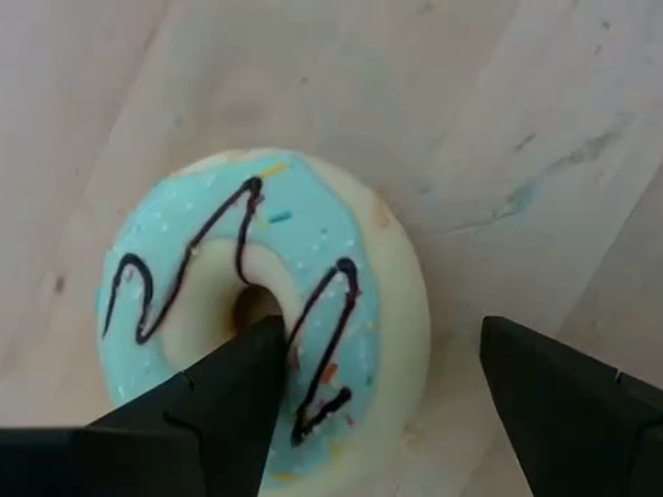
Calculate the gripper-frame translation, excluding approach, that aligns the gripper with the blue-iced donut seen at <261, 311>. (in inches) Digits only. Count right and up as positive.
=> [-1.1, +0.2]
